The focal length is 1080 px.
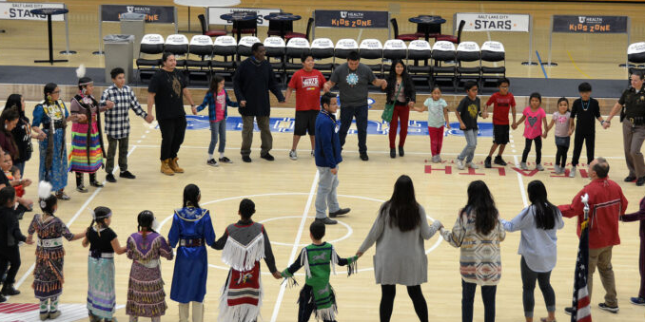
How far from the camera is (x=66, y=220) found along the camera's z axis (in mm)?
13394

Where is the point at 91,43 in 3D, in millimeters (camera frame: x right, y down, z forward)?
(-5419, -2769, 25716)

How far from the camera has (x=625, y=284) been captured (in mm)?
11402

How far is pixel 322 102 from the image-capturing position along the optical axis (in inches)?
506

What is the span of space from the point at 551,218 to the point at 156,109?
7.03 metres

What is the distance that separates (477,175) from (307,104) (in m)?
2.71

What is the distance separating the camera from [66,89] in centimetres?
2077

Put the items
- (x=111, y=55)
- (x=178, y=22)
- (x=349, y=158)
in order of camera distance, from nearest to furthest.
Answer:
(x=349, y=158)
(x=111, y=55)
(x=178, y=22)

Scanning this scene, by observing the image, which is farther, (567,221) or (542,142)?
(542,142)

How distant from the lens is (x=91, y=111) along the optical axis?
46.7 ft

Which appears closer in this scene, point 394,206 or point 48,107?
point 394,206

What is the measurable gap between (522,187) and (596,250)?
15.4 feet

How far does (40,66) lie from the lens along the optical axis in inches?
908

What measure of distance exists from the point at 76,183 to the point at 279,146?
3.70m

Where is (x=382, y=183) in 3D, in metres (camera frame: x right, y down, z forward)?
(0.85, 0.32, 15.09)

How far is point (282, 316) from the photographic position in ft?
34.8

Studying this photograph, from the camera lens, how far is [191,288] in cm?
998

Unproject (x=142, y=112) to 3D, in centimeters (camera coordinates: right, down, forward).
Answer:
(-246, -66, 1490)

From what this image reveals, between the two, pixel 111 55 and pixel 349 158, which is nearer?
pixel 349 158

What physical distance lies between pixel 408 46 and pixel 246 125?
655cm

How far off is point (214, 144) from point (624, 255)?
637 centimetres

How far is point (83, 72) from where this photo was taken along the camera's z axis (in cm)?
1570

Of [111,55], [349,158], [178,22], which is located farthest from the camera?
[178,22]
